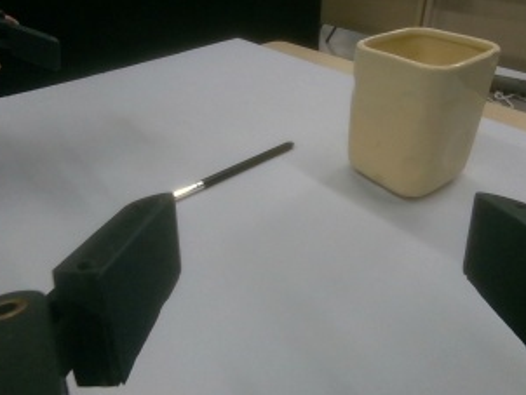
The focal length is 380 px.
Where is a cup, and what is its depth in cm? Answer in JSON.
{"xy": [418, 108], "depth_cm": 25.2}
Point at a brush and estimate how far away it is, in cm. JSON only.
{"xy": [236, 169], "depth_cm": 33.9}
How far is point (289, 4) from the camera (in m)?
1.33
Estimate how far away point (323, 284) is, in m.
0.24
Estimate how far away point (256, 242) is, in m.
0.27
